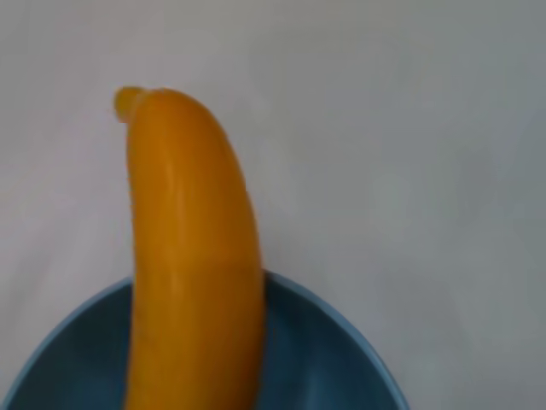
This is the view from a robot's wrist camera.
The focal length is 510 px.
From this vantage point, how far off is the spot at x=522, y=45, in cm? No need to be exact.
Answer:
30 cm or so.
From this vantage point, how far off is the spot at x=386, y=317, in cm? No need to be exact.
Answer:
25 cm or so.
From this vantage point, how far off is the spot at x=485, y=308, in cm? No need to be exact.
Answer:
24 cm or so.
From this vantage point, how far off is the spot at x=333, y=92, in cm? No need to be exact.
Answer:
30 cm or so.
